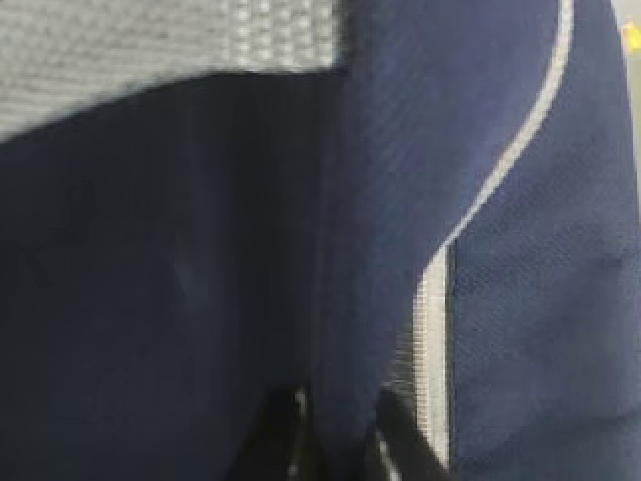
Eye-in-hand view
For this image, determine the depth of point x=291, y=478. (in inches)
roughly 3.7 inches
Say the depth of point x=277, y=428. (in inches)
roughly 4.1 inches
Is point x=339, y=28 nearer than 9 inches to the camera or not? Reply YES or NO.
YES
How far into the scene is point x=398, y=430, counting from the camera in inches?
roughly 4.1 inches
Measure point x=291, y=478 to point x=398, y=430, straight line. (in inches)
roughly 0.6 inches
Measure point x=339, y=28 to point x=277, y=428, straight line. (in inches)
roughly 1.7 inches
